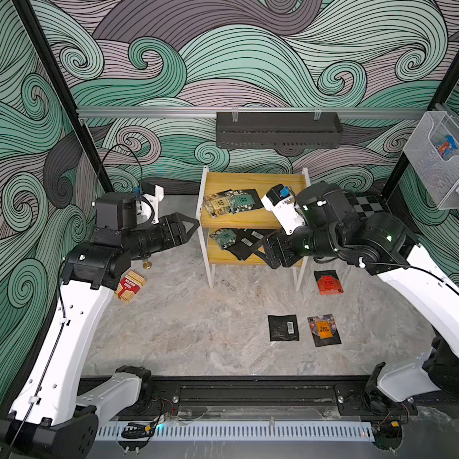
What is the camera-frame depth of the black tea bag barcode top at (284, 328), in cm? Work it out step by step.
Edges: (269, 328), (298, 327)
Real span ≈ 9.0 cm
Span in the image = sqrt((298 - 269)^2 + (328 - 327)^2) = 29 px
Focal length ≈ 290 px
Distance from the camera = focal length * real span / span in the image = 290 * 9.0 / 29 = 90.0 cm
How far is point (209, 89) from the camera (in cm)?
94.2
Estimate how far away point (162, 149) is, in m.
1.111
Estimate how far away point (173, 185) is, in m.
1.238
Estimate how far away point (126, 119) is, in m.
1.013
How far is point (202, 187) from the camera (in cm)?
76.0
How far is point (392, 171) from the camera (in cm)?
117.9
